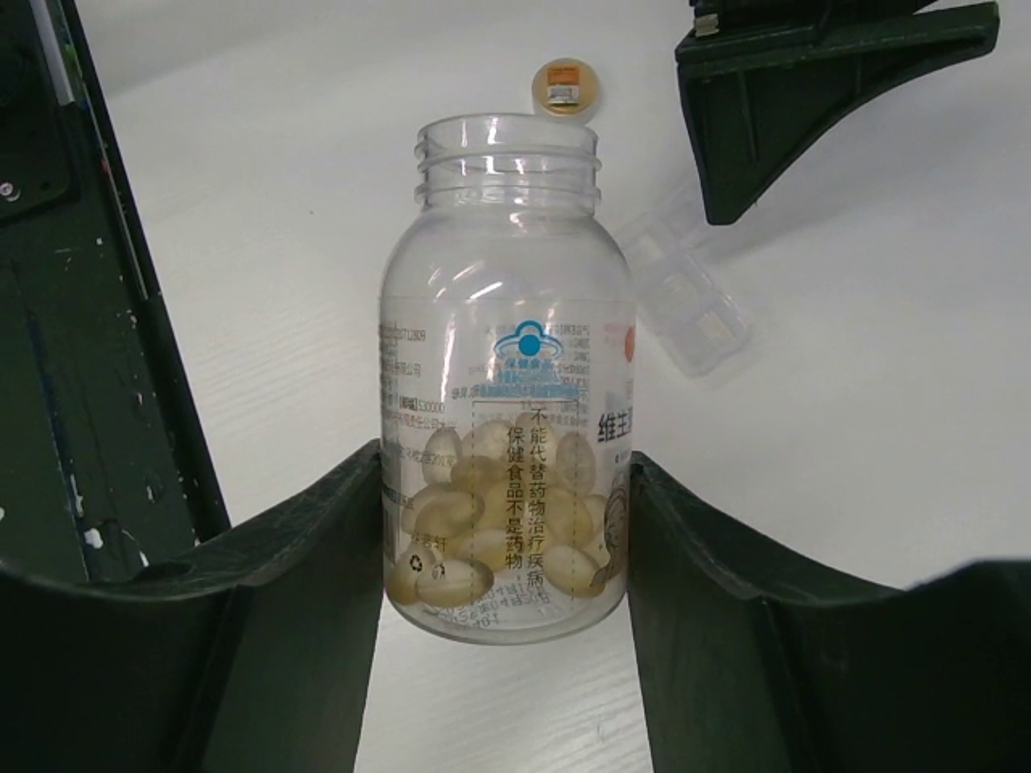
- the bottle grip opening: 1.8 inches
- the pale pill at x=453, y=583 maximum length: 0.5 inches
- the bottle measured length: 3.6 inches
